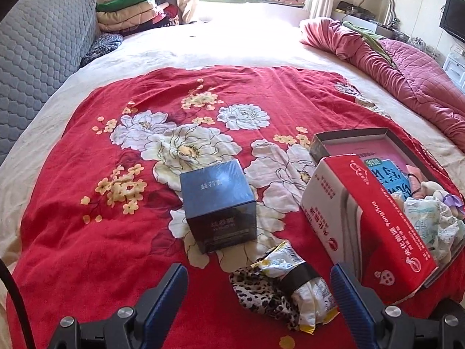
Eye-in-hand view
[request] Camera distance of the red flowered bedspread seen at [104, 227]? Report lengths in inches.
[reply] 9.9 inches
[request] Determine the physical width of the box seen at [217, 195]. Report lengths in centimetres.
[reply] 7.2 centimetres
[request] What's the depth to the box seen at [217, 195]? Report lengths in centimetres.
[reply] 23.1 centimetres
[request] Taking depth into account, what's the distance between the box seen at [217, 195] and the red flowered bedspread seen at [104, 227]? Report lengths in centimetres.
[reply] 17.5 centimetres
